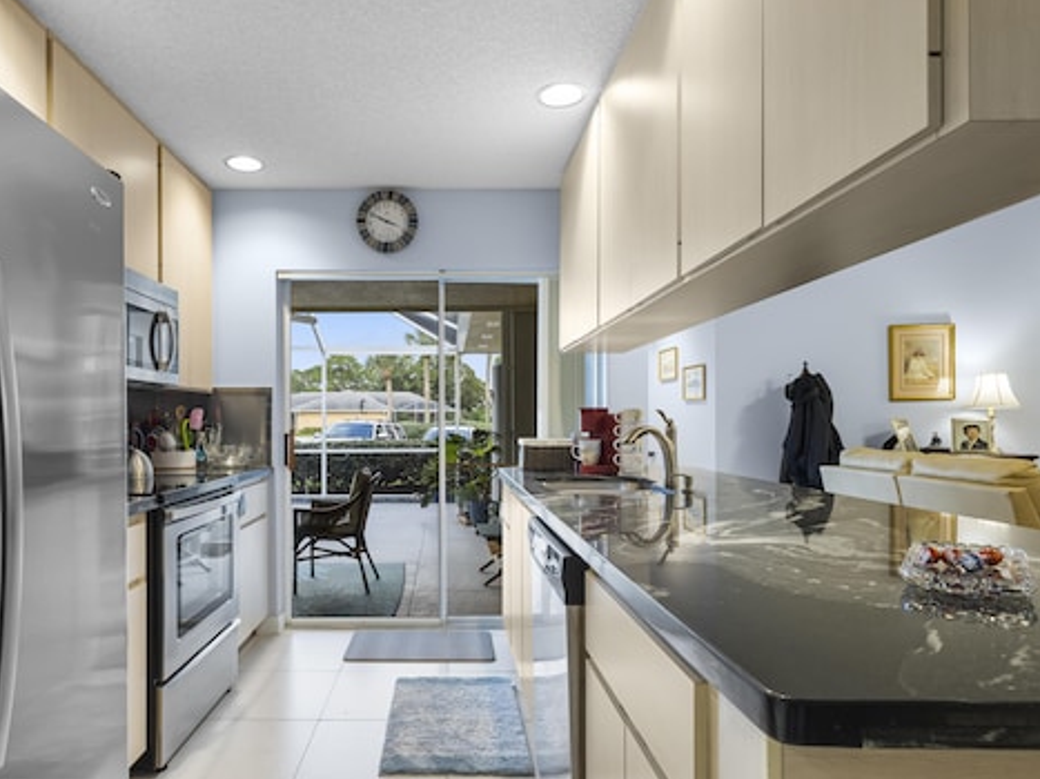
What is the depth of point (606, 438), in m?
3.098
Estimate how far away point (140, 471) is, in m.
2.602
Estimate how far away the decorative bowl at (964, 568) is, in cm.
88.5
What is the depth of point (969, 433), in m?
4.730
